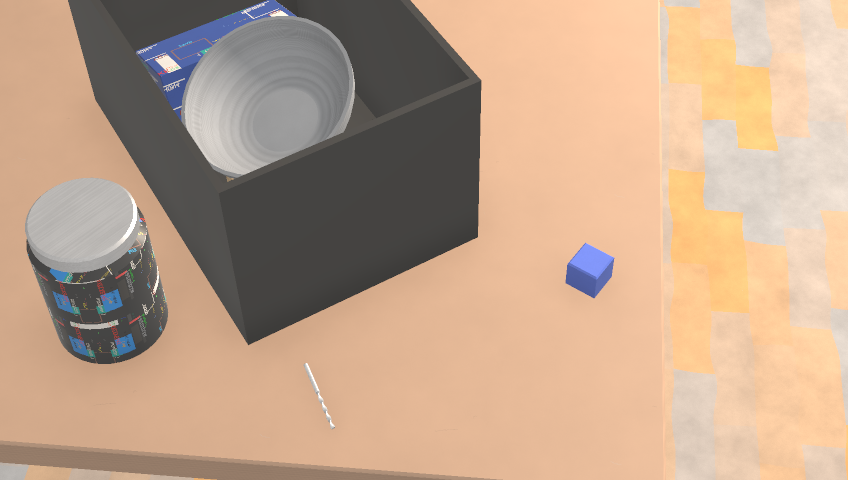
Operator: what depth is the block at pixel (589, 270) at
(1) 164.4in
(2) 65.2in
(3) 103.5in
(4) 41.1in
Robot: 4
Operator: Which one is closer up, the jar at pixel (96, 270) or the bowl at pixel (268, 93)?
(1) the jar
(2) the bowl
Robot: 1
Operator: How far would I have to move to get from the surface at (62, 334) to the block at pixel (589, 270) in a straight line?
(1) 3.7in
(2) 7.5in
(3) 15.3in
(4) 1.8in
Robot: 3
